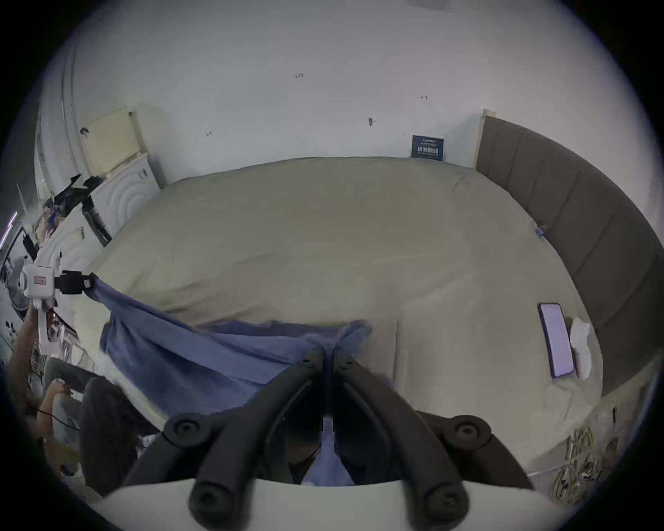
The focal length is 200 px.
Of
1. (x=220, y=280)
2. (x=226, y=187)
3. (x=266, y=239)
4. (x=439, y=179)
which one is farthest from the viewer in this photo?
(x=226, y=187)

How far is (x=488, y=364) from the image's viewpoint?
0.697 feet

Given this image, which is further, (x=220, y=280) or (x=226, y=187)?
(x=226, y=187)

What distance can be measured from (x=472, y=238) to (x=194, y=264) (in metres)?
0.69

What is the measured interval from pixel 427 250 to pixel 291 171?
69.5 cm

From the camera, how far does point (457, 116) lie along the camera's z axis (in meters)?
0.67

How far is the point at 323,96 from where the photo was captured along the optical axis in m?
0.73

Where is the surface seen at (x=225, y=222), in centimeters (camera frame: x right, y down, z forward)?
(-32.6, -13.2, 53.8)

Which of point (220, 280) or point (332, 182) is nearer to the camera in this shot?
point (220, 280)

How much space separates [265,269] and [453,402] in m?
0.40

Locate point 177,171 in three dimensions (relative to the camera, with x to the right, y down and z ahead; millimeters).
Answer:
(-1193, -728, 1092)

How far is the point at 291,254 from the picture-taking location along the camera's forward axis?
16.16 inches

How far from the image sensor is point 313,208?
53.6 centimetres

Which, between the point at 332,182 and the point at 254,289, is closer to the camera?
the point at 254,289

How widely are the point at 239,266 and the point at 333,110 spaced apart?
89.1 cm

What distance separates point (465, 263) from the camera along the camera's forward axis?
0.34 metres

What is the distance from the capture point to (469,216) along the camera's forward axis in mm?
448

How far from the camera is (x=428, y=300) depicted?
0.30 metres

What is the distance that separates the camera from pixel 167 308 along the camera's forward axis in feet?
1.09

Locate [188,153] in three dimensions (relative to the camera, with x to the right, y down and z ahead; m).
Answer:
(-1.000, -0.788, 0.986)

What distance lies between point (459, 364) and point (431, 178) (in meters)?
0.67

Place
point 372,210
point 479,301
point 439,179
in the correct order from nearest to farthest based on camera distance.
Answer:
point 479,301 → point 372,210 → point 439,179

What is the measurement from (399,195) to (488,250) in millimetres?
309
